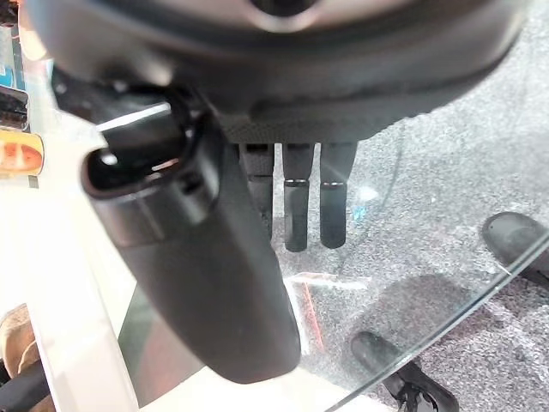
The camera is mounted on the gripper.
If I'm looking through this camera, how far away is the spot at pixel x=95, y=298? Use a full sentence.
Along the camera's viewing axis, the spot at pixel x=95, y=298 is 31.4 centimeters out.
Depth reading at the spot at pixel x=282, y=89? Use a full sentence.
The spot at pixel x=282, y=89 sits 5.1 centimeters from the camera.
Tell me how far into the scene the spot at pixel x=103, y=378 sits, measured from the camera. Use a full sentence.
The distance from the camera to the spot at pixel x=103, y=378 comes out to 27.2 centimeters.
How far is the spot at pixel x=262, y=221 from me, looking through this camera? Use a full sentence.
The distance from the camera to the spot at pixel x=262, y=221 comes out to 8.2 centimeters.
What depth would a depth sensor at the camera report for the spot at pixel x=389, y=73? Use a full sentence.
The distance between the lens and the spot at pixel x=389, y=73 is 4.7 centimeters.
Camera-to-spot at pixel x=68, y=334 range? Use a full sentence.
The spot at pixel x=68, y=334 is at a depth of 27.2 centimeters.
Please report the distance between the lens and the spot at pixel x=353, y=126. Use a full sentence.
The camera sees the spot at pixel x=353, y=126 at a depth of 6.5 centimeters.
